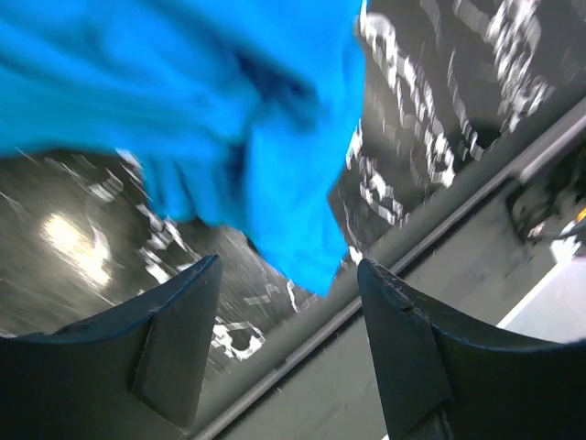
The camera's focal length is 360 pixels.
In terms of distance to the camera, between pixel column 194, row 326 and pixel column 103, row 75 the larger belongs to pixel column 103, row 75.
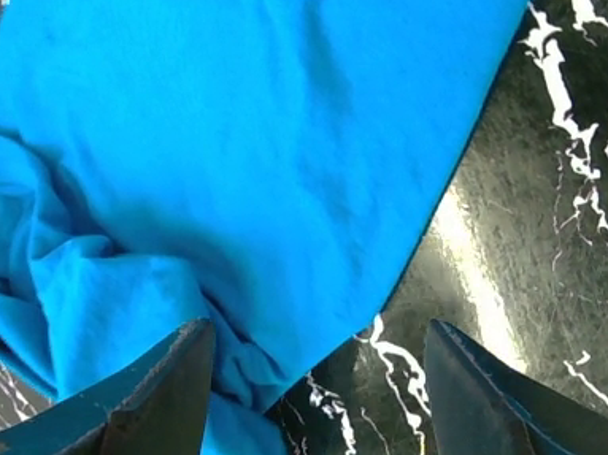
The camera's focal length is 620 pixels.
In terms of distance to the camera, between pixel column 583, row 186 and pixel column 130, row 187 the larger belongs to pixel column 130, row 187.
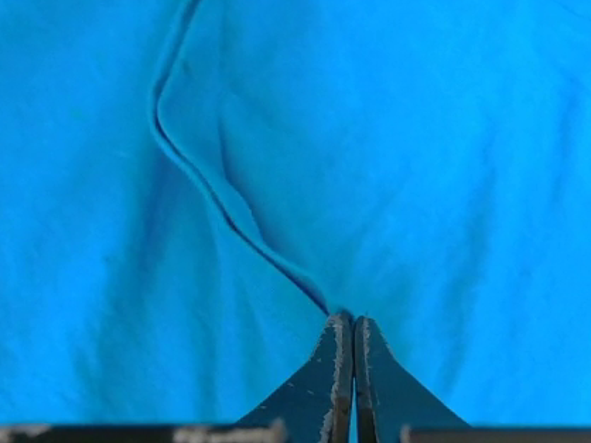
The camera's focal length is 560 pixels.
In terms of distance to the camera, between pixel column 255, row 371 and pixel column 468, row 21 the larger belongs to pixel column 468, row 21.
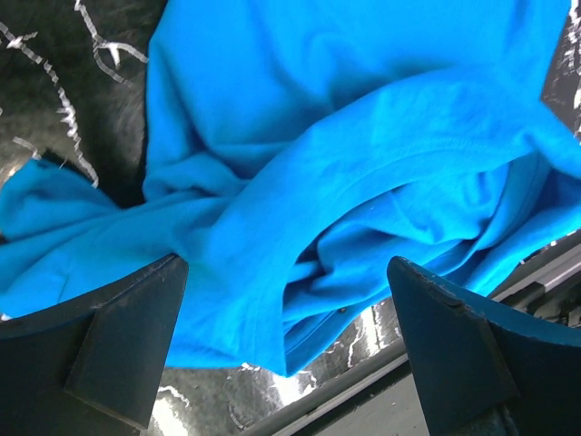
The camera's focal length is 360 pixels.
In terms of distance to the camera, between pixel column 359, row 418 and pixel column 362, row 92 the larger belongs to pixel column 359, row 418.
